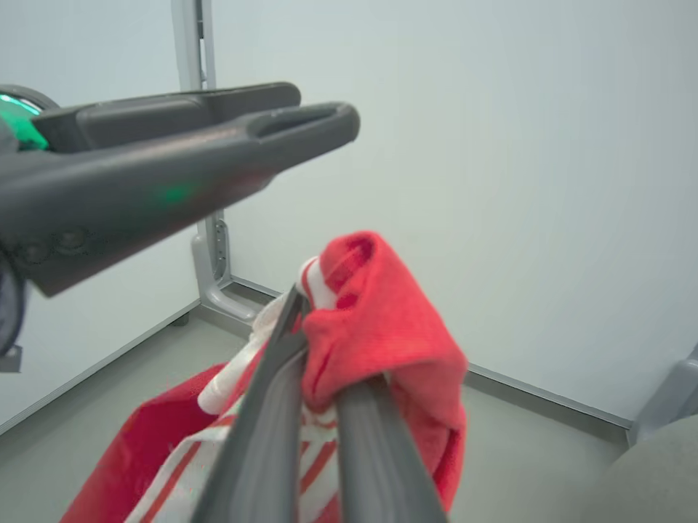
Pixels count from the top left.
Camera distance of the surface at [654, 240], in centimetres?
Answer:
About 57.6 centimetres.
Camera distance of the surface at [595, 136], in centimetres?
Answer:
About 55.9 centimetres.
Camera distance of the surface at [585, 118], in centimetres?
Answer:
About 55.4 centimetres.
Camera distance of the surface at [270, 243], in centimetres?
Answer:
About 91.8 centimetres.
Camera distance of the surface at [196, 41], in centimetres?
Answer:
About 70.8 centimetres.
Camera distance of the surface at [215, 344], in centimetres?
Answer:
About 88.0 centimetres.
